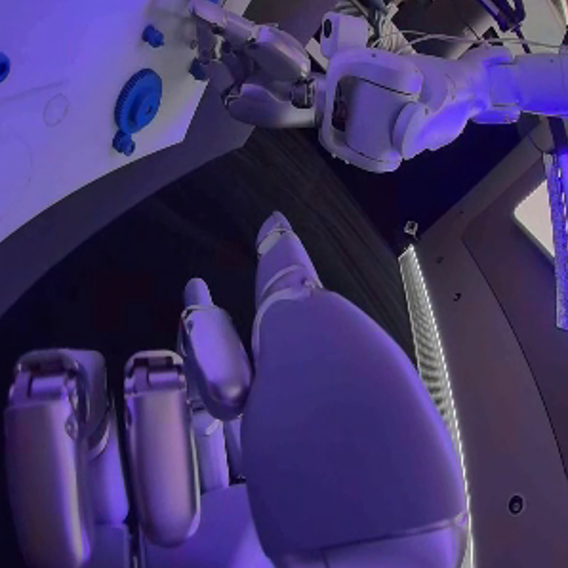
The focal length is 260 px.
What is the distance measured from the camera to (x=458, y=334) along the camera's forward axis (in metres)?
1.635

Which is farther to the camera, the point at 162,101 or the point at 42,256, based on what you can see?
the point at 162,101

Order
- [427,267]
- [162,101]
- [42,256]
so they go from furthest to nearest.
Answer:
[427,267]
[162,101]
[42,256]

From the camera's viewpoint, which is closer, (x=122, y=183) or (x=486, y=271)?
(x=122, y=183)

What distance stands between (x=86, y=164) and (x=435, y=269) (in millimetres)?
2583

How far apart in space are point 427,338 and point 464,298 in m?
0.398

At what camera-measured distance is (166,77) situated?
25.2cm

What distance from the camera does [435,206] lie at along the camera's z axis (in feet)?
8.190

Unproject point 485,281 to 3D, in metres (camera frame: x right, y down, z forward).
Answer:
(1.583, -0.073, 1.686)

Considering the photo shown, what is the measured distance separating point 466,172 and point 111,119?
317.0 centimetres

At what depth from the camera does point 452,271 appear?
201.9 cm

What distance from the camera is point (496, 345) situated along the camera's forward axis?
134.1cm

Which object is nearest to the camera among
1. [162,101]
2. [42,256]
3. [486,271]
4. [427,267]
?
[42,256]

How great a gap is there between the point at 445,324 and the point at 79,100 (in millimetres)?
2199

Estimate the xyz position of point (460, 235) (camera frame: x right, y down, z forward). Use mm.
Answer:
(1706, -428, 2178)

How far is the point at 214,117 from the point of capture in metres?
0.469

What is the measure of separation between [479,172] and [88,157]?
332.2 centimetres

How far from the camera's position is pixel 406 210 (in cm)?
252.8

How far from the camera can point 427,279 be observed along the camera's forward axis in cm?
222.1

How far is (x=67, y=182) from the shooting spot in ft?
0.658

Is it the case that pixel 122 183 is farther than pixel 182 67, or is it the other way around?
pixel 122 183

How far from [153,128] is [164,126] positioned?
2.7 cm

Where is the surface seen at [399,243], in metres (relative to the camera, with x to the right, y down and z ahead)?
(1.228, -0.374, 2.608)
